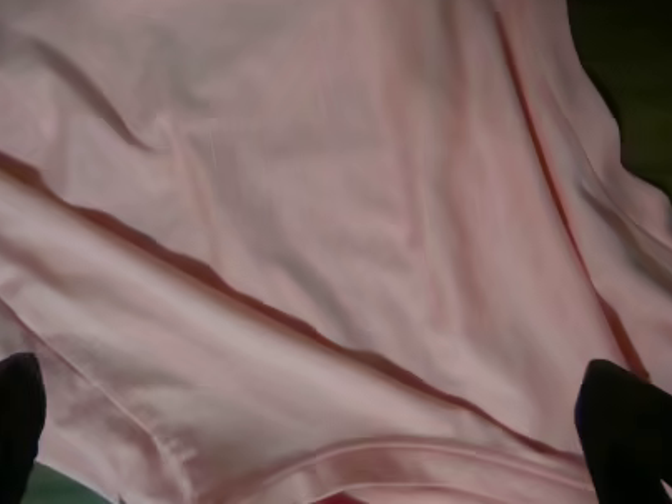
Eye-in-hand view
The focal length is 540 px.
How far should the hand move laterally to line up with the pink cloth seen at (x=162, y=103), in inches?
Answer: Left: 2.9 in.
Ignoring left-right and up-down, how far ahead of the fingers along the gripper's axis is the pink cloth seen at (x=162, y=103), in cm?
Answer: Approx. 18.6 cm.
